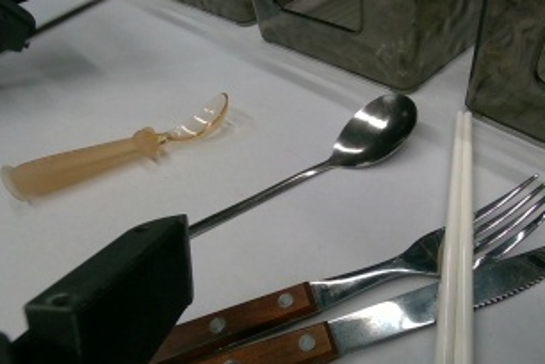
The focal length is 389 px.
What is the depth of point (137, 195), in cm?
20.9
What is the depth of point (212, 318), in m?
0.14
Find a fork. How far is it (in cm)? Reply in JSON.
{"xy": [428, 254], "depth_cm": 16.0}
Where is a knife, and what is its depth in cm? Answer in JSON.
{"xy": [383, 321], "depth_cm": 14.2}
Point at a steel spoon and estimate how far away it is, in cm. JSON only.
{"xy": [353, 151], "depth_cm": 19.9}
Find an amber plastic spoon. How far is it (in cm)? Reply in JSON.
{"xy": [108, 161], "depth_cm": 22.1}
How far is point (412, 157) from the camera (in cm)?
20.1
